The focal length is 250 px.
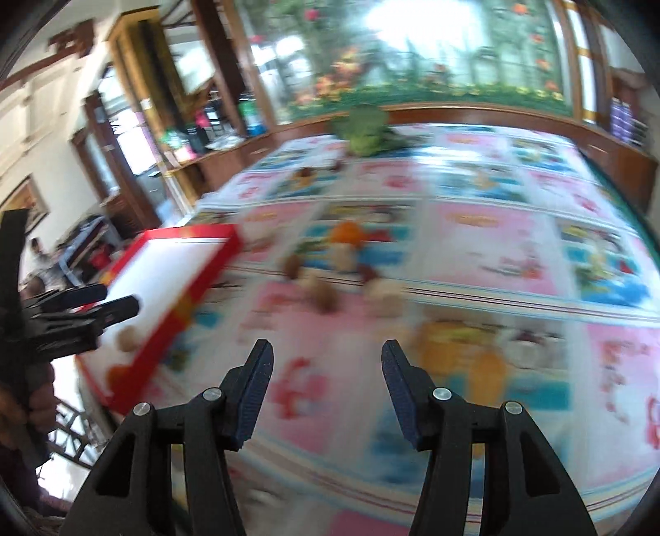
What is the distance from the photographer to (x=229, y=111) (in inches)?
51.99

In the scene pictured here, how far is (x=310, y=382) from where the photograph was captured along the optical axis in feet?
0.521

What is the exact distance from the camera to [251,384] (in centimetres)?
8.2

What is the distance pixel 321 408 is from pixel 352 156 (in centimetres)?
45.7

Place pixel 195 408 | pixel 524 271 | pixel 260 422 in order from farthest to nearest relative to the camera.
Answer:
pixel 524 271 > pixel 260 422 > pixel 195 408

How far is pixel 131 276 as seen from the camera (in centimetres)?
34.0

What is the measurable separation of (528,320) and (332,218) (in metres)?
0.236

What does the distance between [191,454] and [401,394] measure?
6.9 cm

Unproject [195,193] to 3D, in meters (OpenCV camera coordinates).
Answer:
(-1.158, -0.752, 1.934)

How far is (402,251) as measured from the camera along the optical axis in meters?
0.227

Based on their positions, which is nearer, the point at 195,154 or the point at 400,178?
the point at 400,178

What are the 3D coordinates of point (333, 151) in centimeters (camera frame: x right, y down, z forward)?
(1.5, -28.6, 52.1)

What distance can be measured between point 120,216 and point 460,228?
4.642 metres

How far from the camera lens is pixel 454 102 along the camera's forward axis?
2.933 ft

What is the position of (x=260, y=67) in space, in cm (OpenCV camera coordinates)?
(-39.6, -126.7, 109.0)

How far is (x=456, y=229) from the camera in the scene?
22.8cm

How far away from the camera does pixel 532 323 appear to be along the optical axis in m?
0.136

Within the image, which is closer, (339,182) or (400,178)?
(400,178)

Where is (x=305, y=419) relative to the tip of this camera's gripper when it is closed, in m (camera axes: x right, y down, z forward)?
(-0.014, 0.050, 0.010)

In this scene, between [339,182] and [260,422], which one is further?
[339,182]

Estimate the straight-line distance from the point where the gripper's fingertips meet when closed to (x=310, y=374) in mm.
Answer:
46

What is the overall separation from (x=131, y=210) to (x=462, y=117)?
158.24 inches

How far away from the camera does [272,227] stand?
0.330 m

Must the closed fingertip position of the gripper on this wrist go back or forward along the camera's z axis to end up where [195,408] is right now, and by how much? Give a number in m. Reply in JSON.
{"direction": "back", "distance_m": 0.063}

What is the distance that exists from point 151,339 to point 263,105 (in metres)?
1.550

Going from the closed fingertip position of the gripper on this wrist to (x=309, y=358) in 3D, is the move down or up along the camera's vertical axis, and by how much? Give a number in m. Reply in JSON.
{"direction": "down", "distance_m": 0.019}

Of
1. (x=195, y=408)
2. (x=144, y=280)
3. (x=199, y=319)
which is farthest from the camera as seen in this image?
(x=144, y=280)
